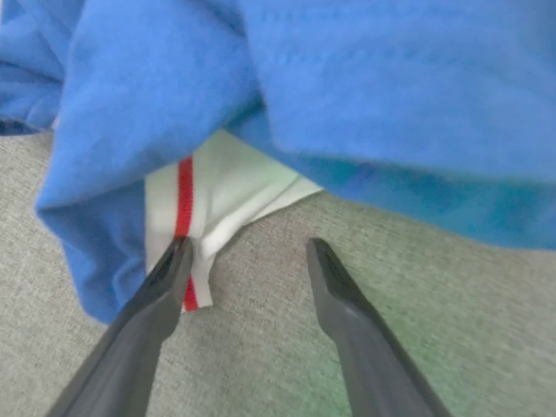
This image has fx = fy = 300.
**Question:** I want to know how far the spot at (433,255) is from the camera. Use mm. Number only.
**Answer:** 103

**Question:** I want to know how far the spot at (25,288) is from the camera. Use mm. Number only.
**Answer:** 100

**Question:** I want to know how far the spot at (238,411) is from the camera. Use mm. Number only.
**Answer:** 92

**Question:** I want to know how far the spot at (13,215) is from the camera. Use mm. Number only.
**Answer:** 103

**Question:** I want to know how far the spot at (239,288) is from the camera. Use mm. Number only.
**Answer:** 100

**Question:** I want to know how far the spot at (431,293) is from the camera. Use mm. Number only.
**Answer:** 100

